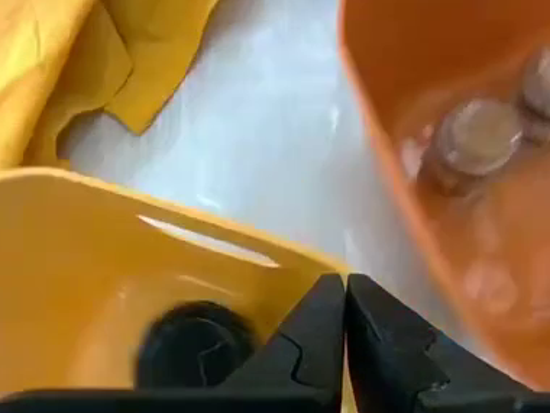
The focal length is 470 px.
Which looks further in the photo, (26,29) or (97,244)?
(26,29)

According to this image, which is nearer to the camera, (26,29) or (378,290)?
(378,290)

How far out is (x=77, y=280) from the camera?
0.25 m

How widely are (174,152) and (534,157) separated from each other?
21.7cm

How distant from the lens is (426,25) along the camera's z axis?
0.740 feet

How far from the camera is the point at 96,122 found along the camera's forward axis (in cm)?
31.6

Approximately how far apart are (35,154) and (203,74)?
0.374 ft

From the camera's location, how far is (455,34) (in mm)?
241

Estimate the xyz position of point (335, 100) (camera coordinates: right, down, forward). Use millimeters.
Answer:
(38, -66, 294)

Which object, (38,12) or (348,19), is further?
(38,12)

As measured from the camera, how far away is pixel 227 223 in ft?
0.53

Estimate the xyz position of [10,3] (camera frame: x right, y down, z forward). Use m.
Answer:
(-0.159, -0.122, 0.293)

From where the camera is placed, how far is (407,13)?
211 mm

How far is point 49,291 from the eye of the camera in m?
0.24

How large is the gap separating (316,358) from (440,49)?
0.23 m

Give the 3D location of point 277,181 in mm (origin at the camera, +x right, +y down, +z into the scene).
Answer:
(2, -15, 287)

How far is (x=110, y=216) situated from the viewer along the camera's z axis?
20.3cm

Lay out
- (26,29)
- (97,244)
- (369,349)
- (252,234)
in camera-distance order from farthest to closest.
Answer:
(26,29), (97,244), (252,234), (369,349)

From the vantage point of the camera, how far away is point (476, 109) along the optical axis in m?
0.21

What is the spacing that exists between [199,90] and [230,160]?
2.11 inches

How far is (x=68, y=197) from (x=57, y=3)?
15.6 cm

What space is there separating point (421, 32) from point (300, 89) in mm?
91

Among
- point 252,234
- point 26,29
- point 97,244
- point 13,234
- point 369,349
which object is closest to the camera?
point 369,349
